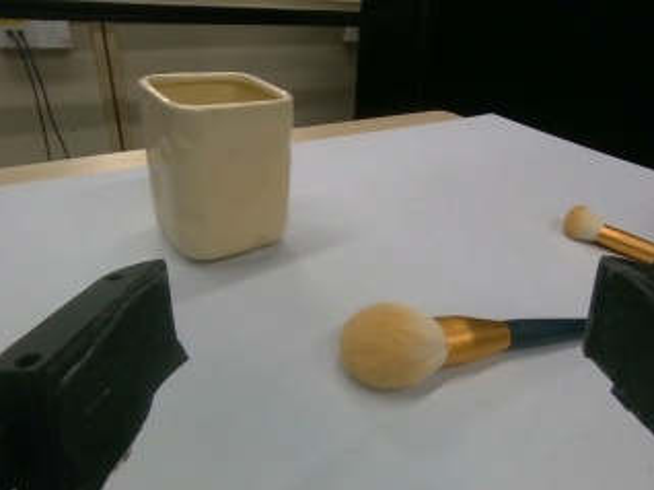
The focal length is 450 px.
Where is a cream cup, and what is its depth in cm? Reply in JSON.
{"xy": [219, 157], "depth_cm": 26.8}
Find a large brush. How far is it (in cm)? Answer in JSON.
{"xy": [414, 342], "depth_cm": 22.4}
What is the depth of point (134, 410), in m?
0.077
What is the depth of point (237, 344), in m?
0.249
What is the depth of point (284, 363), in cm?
24.0
